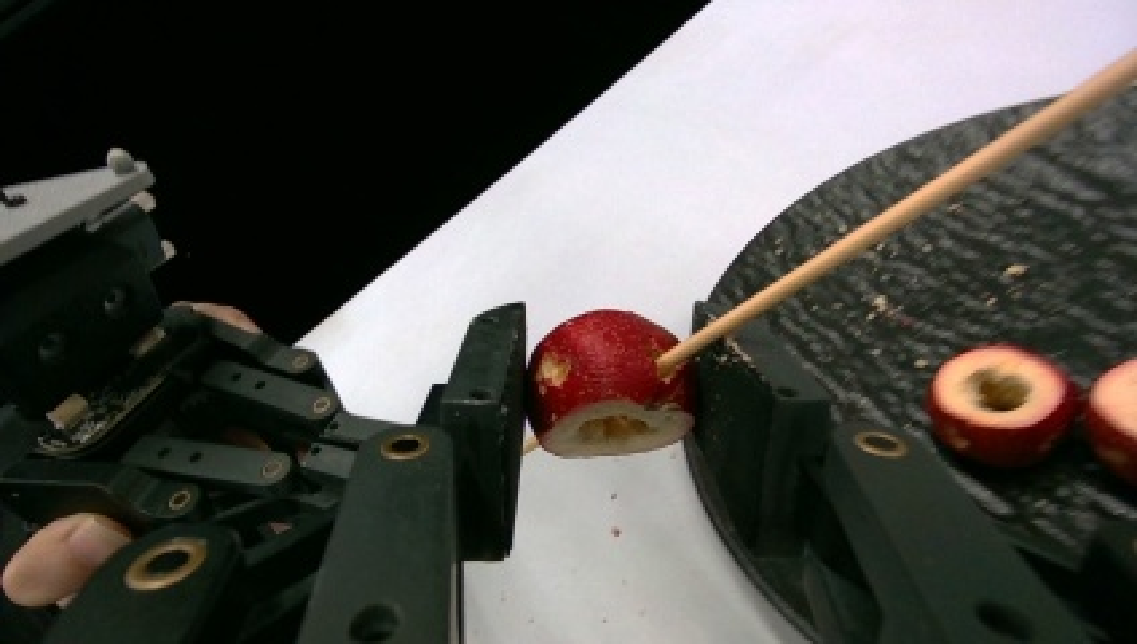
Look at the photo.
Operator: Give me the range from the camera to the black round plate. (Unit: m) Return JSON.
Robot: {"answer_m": 0.180}
